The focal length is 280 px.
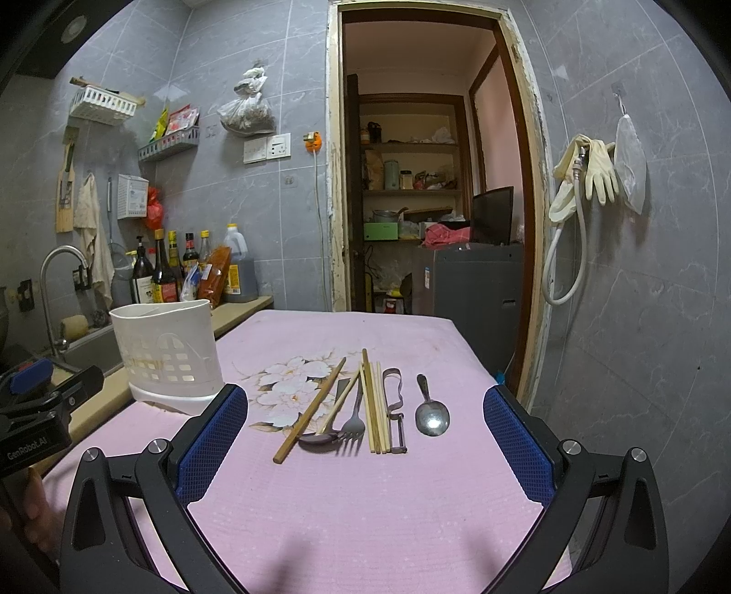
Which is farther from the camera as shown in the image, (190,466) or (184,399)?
(184,399)

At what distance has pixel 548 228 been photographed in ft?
2.582

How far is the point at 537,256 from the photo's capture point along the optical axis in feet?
2.800

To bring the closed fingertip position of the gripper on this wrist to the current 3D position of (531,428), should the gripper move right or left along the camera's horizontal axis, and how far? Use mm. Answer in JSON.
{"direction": "right", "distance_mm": 52}

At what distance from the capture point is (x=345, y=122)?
33.40 inches

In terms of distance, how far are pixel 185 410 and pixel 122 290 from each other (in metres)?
0.799

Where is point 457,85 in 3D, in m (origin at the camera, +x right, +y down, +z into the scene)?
(0.763, -1.767, 1.647)

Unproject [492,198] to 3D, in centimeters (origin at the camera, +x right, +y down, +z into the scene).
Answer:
(70.6, -58.1, 133.7)

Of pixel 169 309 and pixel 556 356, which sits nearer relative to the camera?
pixel 169 309

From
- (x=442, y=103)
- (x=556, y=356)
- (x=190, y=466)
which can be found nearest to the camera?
(x=190, y=466)

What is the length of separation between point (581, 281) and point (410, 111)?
192.5 centimetres

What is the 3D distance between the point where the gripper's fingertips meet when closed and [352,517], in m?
0.122

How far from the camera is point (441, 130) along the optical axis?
1.836 metres

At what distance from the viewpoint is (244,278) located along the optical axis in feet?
2.701

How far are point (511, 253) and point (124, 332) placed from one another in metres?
1.411

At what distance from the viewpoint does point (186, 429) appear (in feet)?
0.232

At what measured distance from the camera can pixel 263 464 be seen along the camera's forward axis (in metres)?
0.212

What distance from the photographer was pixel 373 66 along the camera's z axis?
1.645 meters

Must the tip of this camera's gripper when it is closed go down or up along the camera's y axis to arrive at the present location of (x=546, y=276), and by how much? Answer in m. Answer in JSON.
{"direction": "up", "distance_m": 0.123}

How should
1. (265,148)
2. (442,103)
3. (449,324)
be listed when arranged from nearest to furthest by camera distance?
(449,324)
(265,148)
(442,103)

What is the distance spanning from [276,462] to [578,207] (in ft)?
3.064

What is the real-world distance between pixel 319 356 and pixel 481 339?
1071mm

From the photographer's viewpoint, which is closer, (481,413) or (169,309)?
(481,413)

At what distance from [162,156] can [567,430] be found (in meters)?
1.862

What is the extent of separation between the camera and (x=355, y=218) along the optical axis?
63.32 inches

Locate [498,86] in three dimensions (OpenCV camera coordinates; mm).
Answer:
(800, -1285, 1128)

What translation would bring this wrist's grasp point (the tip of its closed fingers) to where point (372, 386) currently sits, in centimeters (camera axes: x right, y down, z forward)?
(1.1, 6.7, 21.6)
